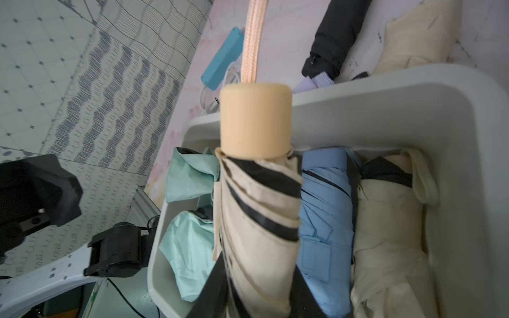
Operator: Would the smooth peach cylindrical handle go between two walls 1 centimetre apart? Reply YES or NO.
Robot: NO
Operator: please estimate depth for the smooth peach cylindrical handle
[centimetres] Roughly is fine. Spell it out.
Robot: five centimetres
